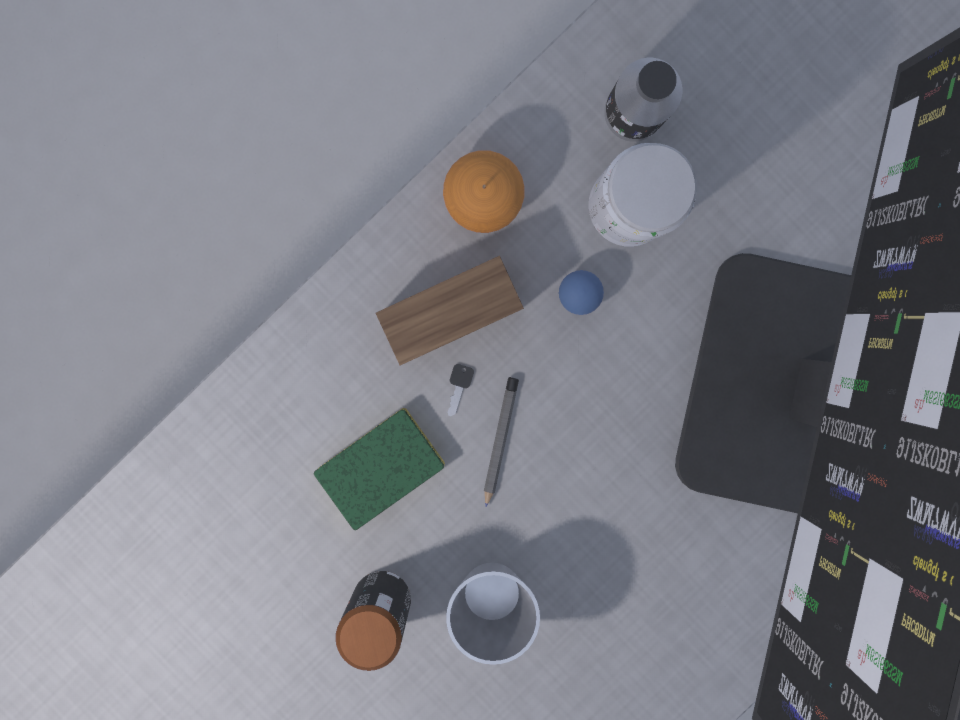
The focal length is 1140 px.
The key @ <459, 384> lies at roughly 41in from the camera.
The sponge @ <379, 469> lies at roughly 40in from the camera.
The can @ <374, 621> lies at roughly 36in from the camera.
